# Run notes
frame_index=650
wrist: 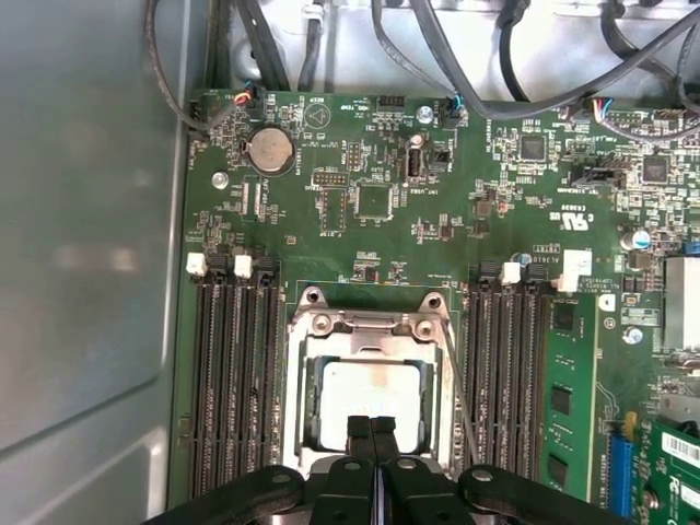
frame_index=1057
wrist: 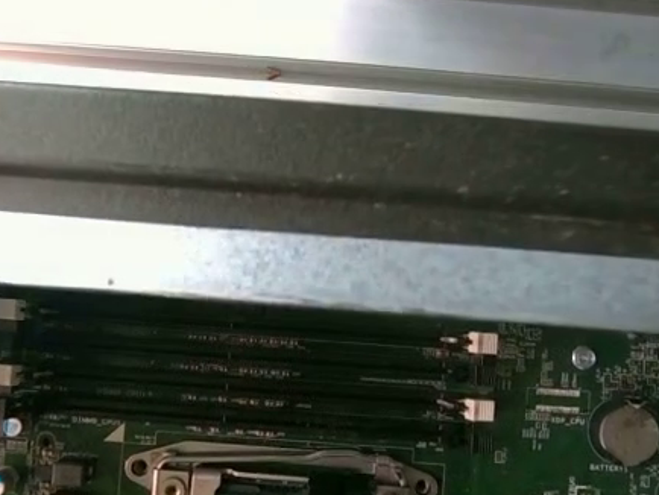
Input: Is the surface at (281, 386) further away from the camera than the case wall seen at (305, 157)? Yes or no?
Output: Yes.
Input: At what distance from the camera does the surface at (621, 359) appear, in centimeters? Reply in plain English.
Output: Close to 20.7 centimetres.
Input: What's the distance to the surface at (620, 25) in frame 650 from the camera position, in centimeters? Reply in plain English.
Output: I'd estimate 22.0 centimetres.
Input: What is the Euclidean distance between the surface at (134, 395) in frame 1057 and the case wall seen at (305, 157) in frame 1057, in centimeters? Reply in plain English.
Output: approx 16.4 centimetres
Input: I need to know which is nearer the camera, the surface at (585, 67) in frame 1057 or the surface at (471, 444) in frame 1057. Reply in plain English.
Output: The surface at (471, 444) in frame 1057 is nearer the lens.
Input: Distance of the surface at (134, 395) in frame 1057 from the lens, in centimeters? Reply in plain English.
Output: I'd say 19.5 centimetres.
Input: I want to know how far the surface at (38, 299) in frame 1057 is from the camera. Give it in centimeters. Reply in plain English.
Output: It's 19.1 centimetres away.
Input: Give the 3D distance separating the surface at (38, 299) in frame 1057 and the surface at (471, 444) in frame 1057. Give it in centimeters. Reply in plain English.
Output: Straight line: 14.9 centimetres.
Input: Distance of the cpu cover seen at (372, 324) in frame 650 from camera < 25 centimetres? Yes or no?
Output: Yes.
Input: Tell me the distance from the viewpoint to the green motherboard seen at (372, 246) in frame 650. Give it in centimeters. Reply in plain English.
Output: Maybe 20.2 centimetres.
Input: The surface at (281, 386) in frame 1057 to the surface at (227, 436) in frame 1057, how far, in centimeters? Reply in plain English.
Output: Straight line: 2.5 centimetres.
